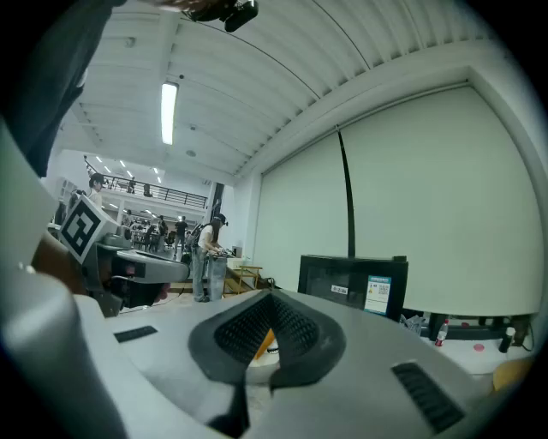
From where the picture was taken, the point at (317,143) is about 1.62 metres away.
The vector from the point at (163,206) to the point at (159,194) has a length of 0.72 metres.
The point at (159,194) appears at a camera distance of 5.51 metres.
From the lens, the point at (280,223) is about 1.95 metres away.
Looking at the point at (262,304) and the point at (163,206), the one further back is the point at (163,206).
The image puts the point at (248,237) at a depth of 2.40 metres.
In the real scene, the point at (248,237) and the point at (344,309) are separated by 2.40 metres, point to point.
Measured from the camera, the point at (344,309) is 0.07 metres away.
